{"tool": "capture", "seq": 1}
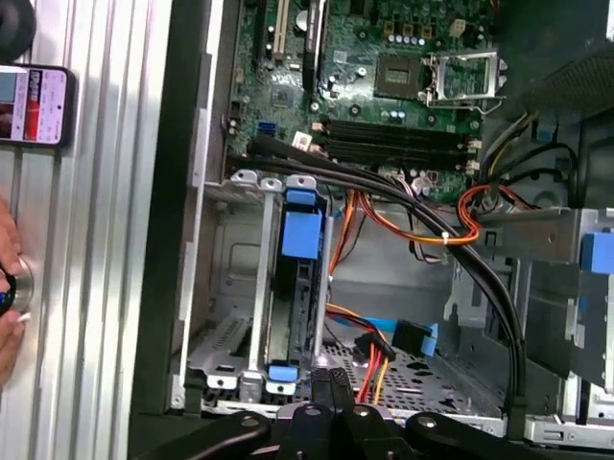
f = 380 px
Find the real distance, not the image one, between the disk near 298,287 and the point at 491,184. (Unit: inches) 8.1 inches
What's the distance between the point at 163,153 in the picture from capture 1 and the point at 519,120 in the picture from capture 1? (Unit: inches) 12.8 inches
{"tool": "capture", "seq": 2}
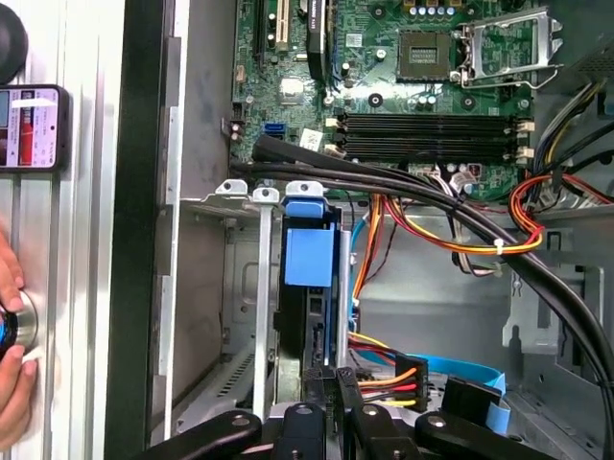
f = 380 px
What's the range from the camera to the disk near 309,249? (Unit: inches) 6.8 inches
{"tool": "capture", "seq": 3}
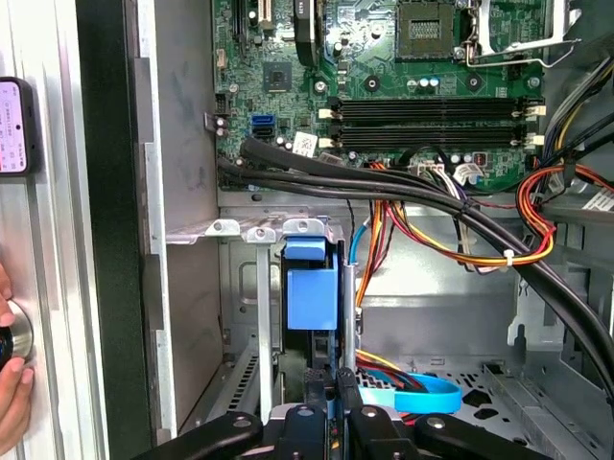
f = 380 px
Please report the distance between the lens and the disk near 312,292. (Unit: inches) 6.3 inches
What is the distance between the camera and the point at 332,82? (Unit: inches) 11.2 inches
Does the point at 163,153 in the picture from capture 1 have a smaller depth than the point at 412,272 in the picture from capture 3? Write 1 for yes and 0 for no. 1
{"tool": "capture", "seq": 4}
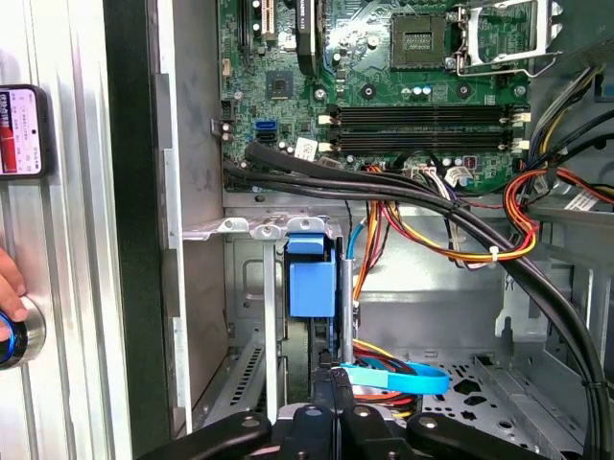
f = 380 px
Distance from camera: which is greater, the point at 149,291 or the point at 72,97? The point at 72,97
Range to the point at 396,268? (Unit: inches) 13.2 inches
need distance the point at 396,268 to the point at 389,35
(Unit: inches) 7.5 inches
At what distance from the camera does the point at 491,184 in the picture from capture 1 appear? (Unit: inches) 12.9 inches
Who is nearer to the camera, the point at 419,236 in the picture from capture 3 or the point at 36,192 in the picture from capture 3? The point at 419,236 in the picture from capture 3
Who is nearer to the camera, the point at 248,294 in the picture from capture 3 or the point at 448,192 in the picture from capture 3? The point at 448,192 in the picture from capture 3
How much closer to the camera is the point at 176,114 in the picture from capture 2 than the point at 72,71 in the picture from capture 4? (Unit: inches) 6.3 inches
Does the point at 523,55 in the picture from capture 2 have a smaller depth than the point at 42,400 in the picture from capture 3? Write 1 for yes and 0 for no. 1
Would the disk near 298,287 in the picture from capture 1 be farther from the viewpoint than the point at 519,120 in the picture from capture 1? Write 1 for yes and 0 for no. 0
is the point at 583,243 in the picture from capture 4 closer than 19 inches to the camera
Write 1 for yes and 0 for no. 1
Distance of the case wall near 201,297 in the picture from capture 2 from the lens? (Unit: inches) 10.7 inches
